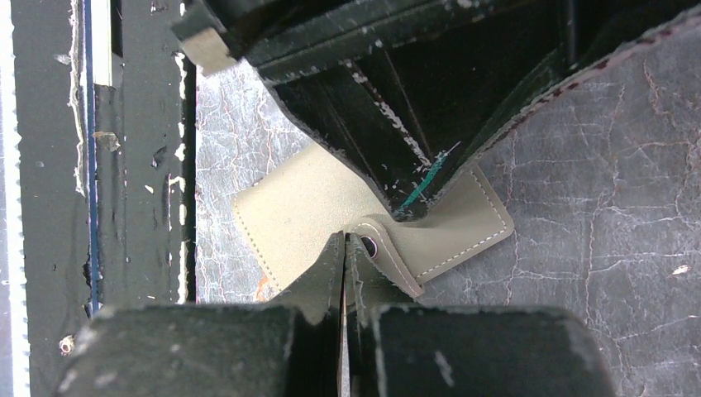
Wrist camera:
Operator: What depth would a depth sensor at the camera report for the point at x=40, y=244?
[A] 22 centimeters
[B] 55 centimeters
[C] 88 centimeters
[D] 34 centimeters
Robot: [A] 22 centimeters
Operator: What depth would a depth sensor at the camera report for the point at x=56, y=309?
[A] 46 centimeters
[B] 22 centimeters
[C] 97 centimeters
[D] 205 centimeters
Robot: [B] 22 centimeters
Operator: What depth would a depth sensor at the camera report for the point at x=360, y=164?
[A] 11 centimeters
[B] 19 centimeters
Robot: [A] 11 centimeters
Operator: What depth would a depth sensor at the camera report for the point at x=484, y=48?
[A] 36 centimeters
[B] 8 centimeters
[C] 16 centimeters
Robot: [B] 8 centimeters
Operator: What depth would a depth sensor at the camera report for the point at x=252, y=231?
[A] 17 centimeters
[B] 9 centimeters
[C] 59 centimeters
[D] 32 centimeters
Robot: [A] 17 centimeters
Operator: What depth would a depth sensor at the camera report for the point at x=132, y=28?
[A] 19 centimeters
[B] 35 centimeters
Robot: [A] 19 centimeters
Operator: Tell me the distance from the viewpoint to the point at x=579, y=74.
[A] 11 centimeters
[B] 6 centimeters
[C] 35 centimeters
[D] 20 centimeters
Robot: [B] 6 centimeters
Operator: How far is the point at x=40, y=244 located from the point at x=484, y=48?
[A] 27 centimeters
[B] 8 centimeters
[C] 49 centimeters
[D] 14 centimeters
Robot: [A] 27 centimeters
